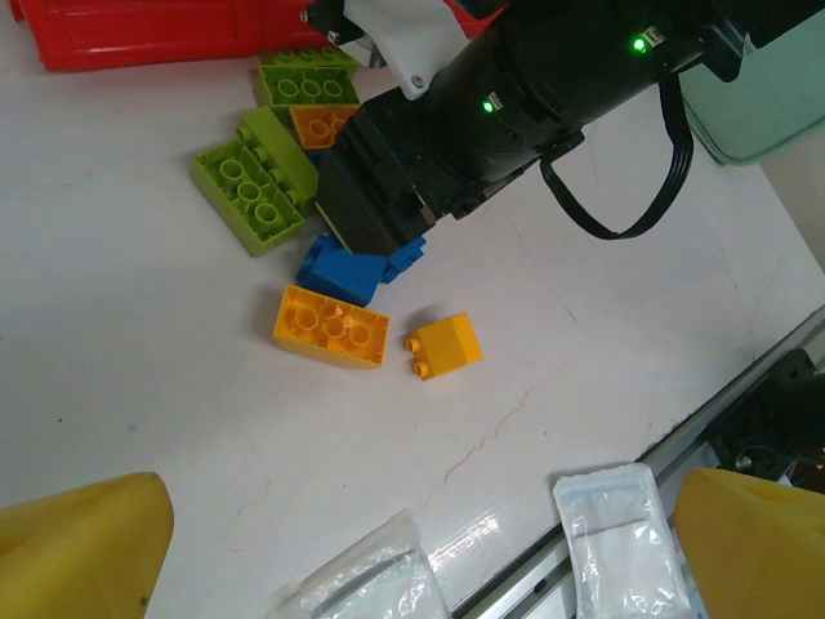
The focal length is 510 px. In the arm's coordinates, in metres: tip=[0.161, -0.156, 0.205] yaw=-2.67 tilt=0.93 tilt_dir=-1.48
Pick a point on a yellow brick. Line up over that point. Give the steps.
Yellow brick: at (445, 347)
Where the gripper would land: (247, 511)
Gap right in the picture ≈ 0.101 m
Gap up in the picture ≈ 0.093 m
Picture right, in the arm's axes = (cos(yaw), sin(yaw)) = (cos(-2.67), sin(-2.67)) = (-0.891, -0.454)
Picture up, in the arm's axes = (-sin(yaw), cos(yaw)) = (0.454, -0.891)
Move = gap right · picture right + gap up · picture up = 0.101 · (-0.891, -0.454) + 0.093 · (0.454, -0.891) = (-0.048, -0.129) m
Target = tip + move = (0.161, -0.156) + (-0.048, -0.129) = (0.113, -0.285) m
Distance to move = √((-0.048)² + (-0.129)²) = 0.138 m
Lined up before the move (within 0.02 m)? 0.138 ≥ 0.02, so no
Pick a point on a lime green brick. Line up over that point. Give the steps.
Lime green brick: at (262, 216)
Where the gripper would land: (247, 511)
Gap right in the picture ≈ -0.014 m (as if seen from straight overhead; perspective puts the point's pixel right of the landing spot)
Gap up in the picture ≈ 0.160 m
Picture right, in the arm's axes = (cos(yaw), sin(yaw)) = (cos(-2.67), sin(-2.67)) = (-0.891, -0.454)
Picture up, in the arm's axes = (-sin(yaw), cos(yaw)) = (0.454, -0.891)
Move = gap right · picture right + gap up · picture up = -0.014 · (-0.891, -0.454) + 0.160 · (0.454, -0.891) = (0.085, -0.136) m
Target = tip + move = (0.161, -0.156) + (0.085, -0.136) = (0.246, -0.292) m
Distance to move = √(0.085² + (-0.136)²) = 0.160 m
Lined up before the move (within 0.02 m)? 0.160 ≥ 0.02, so no
